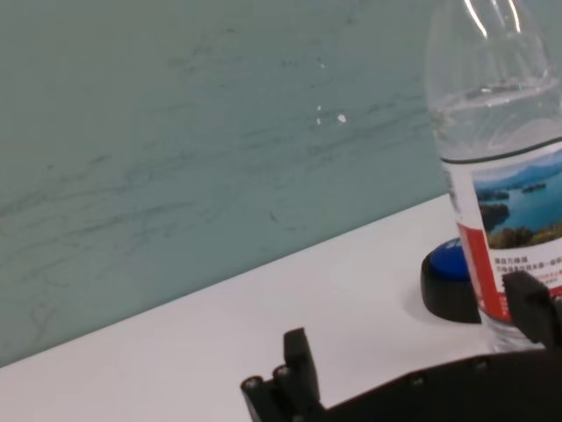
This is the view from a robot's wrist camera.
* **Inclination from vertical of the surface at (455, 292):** 7°
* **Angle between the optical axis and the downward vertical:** 75°
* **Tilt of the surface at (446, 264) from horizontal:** 15°
